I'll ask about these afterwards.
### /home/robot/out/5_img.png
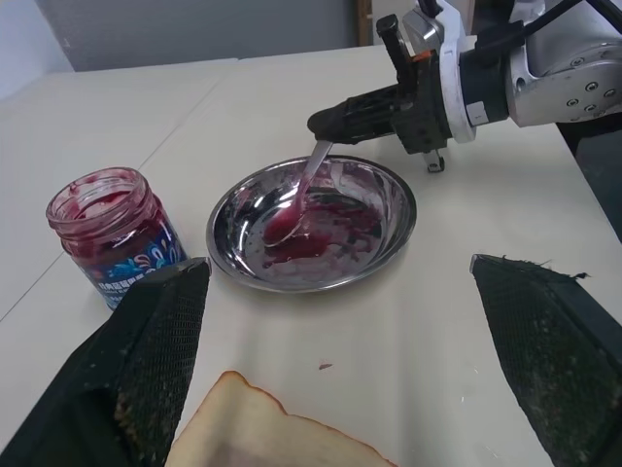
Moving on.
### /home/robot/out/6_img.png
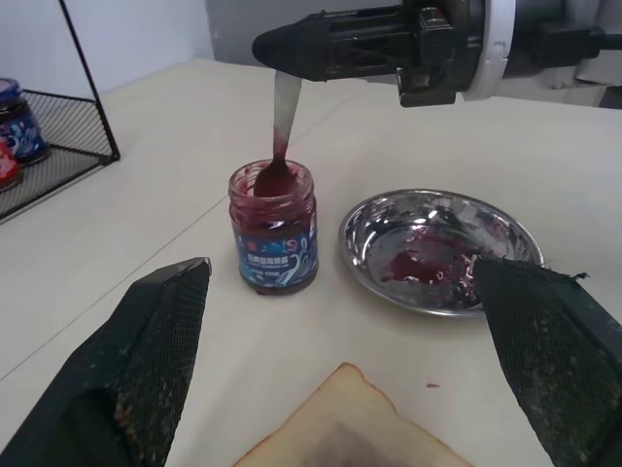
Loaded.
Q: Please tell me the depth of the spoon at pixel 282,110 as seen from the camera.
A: Around 8.7 inches.
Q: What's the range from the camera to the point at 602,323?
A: Around 2.5 inches.
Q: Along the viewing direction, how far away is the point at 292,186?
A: Around 9.2 inches.
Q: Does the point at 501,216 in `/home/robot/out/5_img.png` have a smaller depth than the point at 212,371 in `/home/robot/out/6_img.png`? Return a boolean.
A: False
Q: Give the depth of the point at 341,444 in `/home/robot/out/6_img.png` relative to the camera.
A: Around 6.9 inches.
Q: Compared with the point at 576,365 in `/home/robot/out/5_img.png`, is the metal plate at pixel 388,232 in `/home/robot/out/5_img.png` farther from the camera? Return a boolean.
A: True
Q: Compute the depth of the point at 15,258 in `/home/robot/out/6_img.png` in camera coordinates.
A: Around 12.2 inches.
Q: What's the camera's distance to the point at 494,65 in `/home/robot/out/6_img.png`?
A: Around 6.5 inches.
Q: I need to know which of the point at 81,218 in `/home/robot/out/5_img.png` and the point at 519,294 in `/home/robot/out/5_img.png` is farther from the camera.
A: The point at 81,218 in `/home/robot/out/5_img.png`.
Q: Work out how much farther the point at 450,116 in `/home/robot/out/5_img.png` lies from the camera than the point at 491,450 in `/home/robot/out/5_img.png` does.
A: Around 3.1 inches.
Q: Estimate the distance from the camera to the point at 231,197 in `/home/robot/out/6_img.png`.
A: Around 9.0 inches.
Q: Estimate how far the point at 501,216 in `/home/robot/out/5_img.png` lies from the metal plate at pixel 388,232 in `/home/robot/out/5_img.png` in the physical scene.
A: Around 3.2 inches.
